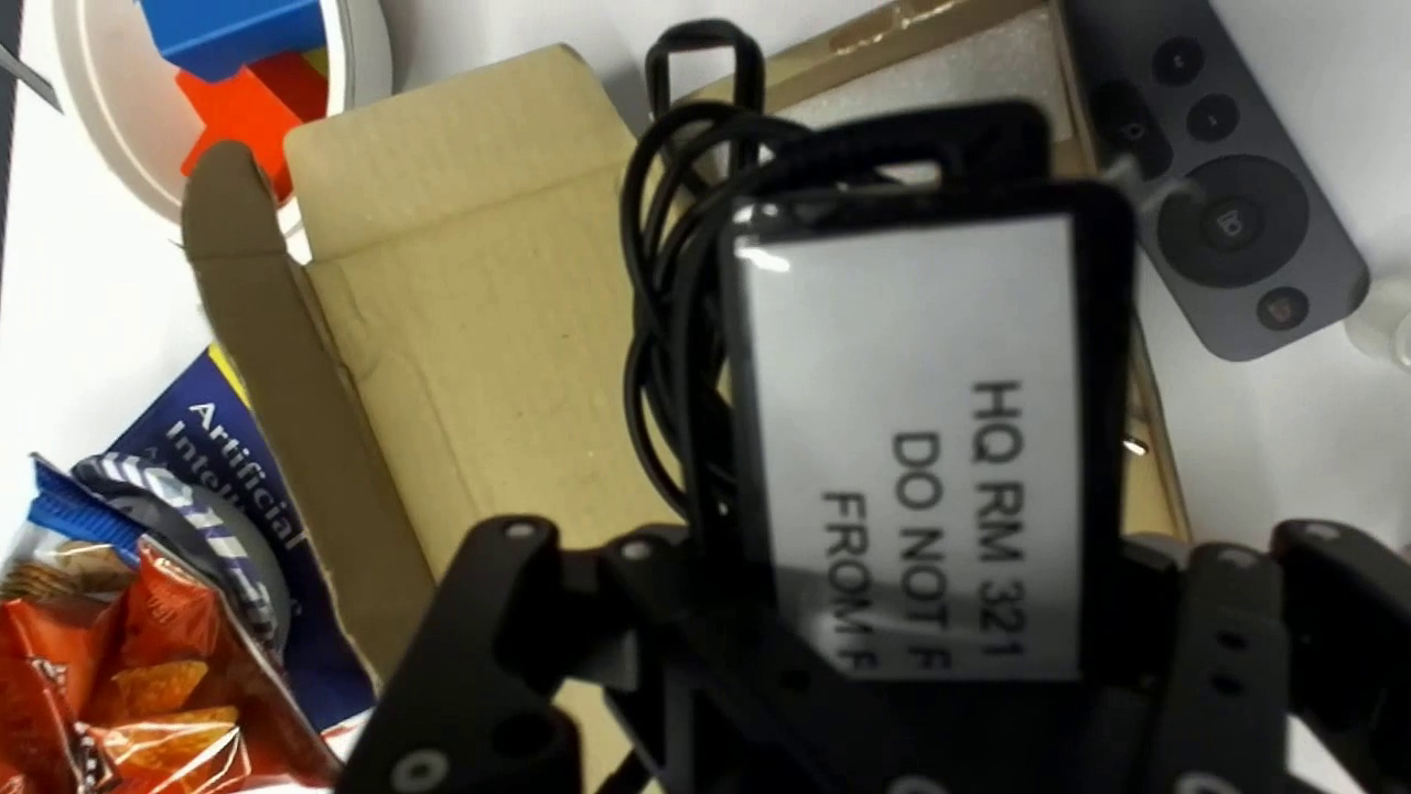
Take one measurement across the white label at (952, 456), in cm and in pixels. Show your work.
Actual size ≈ 4.2 cm
Edge pixels: (763, 472), (1078, 446)
Apparent size = √((1078 − 763)² + (472 − 446)²) = 316 px
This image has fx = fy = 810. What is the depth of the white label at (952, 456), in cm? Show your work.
Depth = focal length × actual size / apparent size = 810 × 4.2 / 316 = 10.8 cm
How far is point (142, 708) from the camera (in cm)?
31.6
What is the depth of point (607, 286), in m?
0.266
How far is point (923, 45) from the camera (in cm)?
24.3
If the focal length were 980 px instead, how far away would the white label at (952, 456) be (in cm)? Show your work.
Depth = focal length × actual size / apparent size = 980 × 4.2 / 316 = 13.0 cm
